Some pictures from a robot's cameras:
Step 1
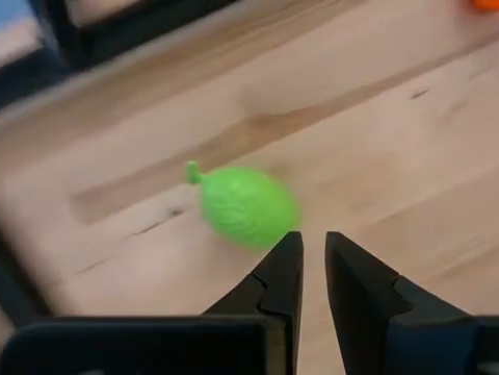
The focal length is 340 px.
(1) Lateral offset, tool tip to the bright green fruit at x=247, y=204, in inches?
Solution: 1.6 inches left
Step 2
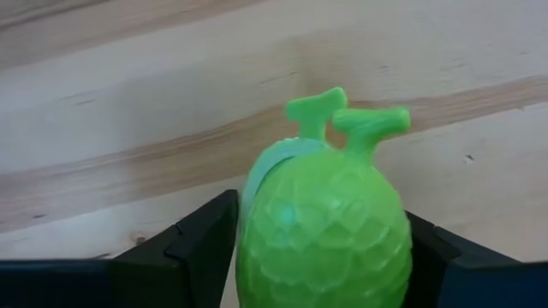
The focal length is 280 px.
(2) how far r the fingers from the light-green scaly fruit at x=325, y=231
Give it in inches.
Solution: roughly 1.9 inches
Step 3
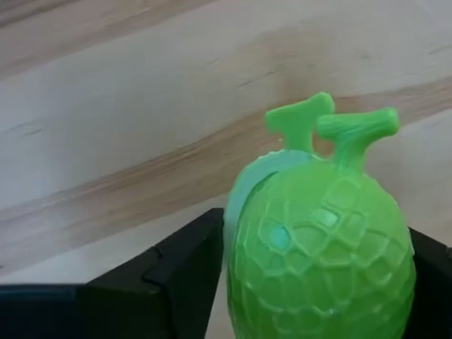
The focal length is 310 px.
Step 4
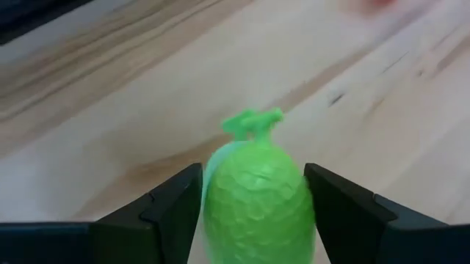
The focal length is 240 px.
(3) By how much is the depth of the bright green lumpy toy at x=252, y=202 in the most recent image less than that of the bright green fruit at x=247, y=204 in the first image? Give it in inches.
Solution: 6.4 inches
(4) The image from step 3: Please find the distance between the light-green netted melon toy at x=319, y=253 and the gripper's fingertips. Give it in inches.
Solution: roughly 1.8 inches
